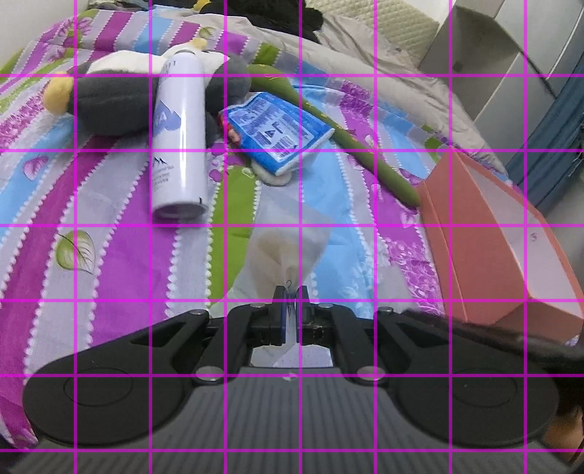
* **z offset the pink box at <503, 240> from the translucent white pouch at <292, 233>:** 89 mm.
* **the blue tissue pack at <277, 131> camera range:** 351 mm.
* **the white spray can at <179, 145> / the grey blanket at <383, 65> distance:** 962 mm.
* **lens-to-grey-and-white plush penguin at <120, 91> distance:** 236 mm.
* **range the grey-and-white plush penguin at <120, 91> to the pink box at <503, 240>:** 465 mm.
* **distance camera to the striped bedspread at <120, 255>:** 202 mm.
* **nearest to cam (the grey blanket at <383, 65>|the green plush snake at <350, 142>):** The green plush snake.
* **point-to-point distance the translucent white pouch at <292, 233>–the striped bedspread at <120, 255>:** 157 mm.
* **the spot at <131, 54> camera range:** 263 mm.
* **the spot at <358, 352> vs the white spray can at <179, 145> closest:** The spot at <358, 352>.
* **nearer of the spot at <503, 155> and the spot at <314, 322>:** The spot at <314, 322>.
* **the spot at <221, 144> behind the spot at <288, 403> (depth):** 315 mm.
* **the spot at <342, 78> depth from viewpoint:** 592 mm.
